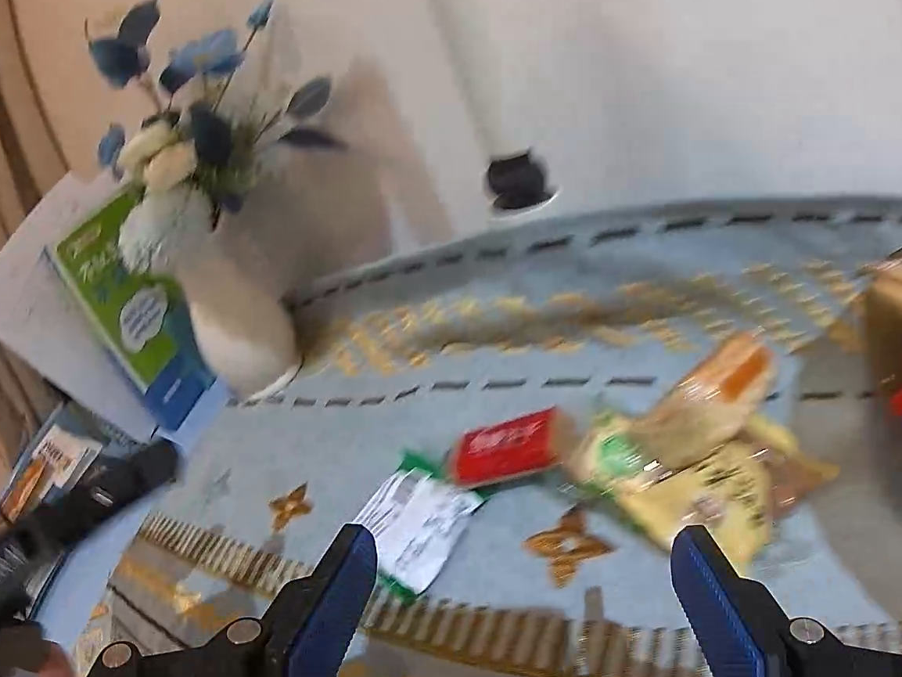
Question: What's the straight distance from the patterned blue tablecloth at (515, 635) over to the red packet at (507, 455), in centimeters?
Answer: 8.5 centimeters

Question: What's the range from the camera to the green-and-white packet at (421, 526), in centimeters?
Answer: 23.8 centimeters

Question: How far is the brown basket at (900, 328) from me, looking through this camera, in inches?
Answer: 6.9 inches

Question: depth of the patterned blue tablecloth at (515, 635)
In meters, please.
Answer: 0.200 meters

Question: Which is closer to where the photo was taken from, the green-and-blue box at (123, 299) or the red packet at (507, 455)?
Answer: the red packet

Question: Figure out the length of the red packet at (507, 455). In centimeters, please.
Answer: 6.7 centimeters

